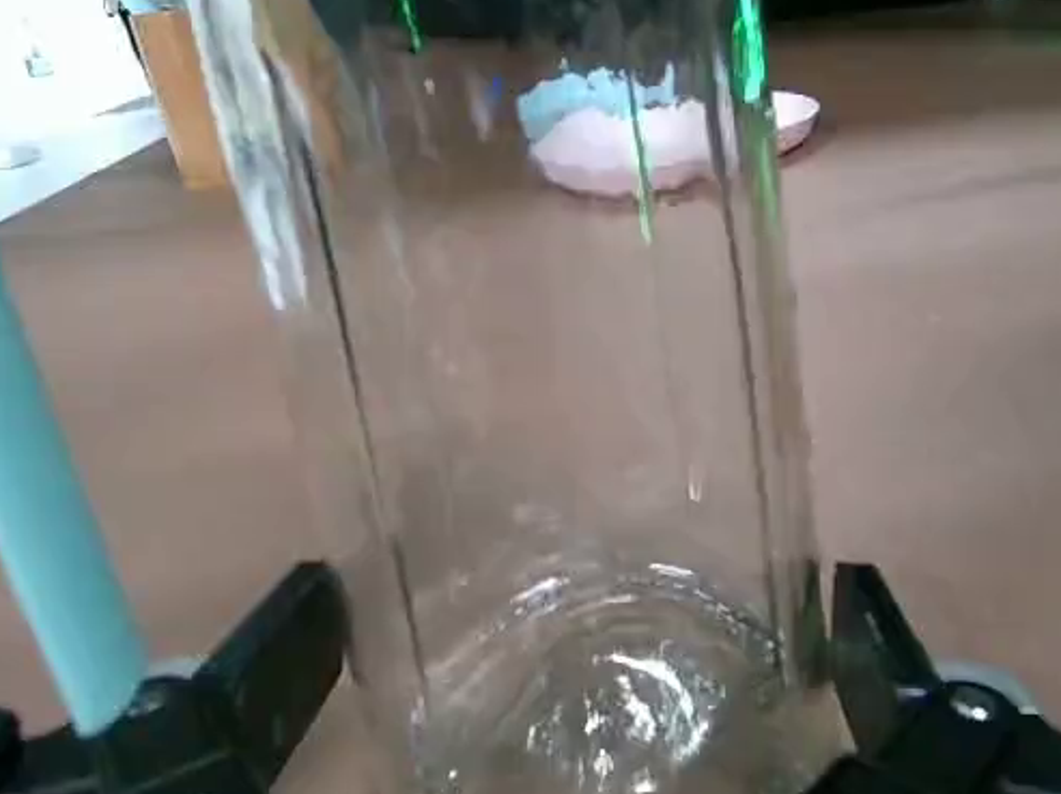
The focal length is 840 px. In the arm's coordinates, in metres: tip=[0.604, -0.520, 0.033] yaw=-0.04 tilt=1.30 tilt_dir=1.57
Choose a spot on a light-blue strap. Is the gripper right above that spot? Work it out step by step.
Light-blue strap: at (1, 431)
Going straight down, the gripper lands at: (590, 575)
Error right in the picture ≈ -0.050 m
Error up in the picture ≈ -0.049 m (measured in the arm's xy plane; from this camera angle, the point appears above the landing spot)
Picture right, in the arm's axes = (cos(yaw), sin(yaw)) = (cos(-0.04), sin(-0.04)) = (0.999, -0.040)
Picture up, in the arm's axes = (-sin(yaw), cos(yaw)) = (0.040, 0.999)
Move = error right × picture right + error up × picture up = -0.050 × (0.999, -0.040) + (-0.049) × (0.040, 0.999) = (-0.052, -0.047) m
Goal = tip + move = (0.604, -0.520) + (-0.052, -0.047) = (0.552, -0.567) m
Length of the move = √((-0.052)² + (-0.047)²) = 0.070 m
Lined up (within 0.02 m)? 0.070 ≥ 0.02, so no
